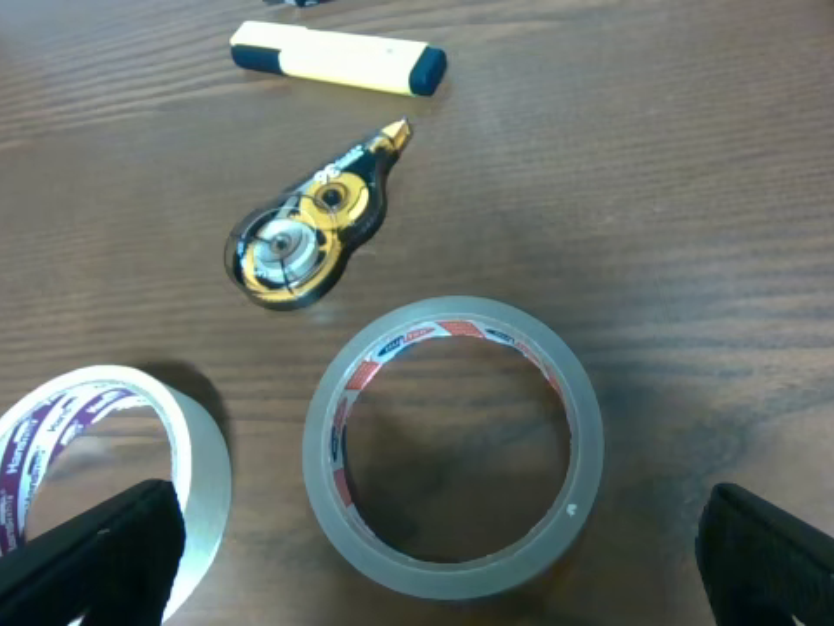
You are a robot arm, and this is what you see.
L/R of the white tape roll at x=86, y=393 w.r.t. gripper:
Left.
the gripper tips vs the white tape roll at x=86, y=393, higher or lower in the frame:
Lower.
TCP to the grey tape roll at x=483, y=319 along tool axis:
9.9 centimetres.
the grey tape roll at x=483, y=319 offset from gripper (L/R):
1.7 centimetres right.
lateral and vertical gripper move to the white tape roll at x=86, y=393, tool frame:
12.6 centimetres left / 4.3 centimetres down.
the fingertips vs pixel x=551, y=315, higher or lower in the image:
Lower.
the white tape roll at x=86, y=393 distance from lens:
20.3 centimetres.
